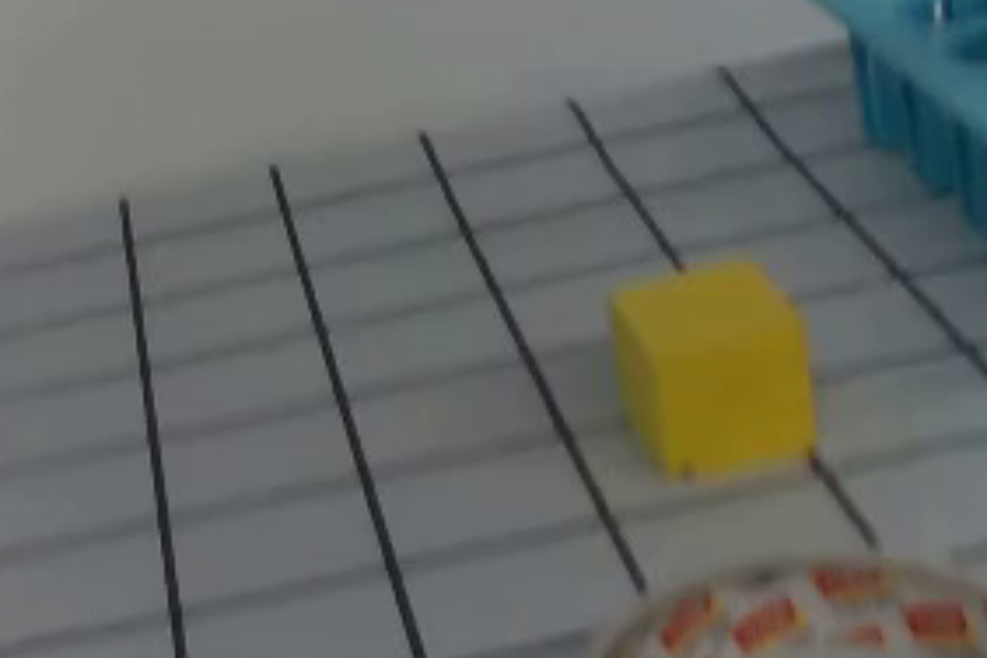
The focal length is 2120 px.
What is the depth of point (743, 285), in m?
0.503
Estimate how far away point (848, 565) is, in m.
0.428
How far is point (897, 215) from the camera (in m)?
0.607
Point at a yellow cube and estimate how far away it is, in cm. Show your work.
Position in the image: (712, 348)
Opposite edges: (695, 271), (735, 470)
Size in the image = sqrt((735 - 695)^2 + (470 - 271)^2) = 203 px
Physical size: about 4.8 cm
Depth = focal length * physical size / size in the image = 2120 * 4.8 / 203 = 50.1 cm
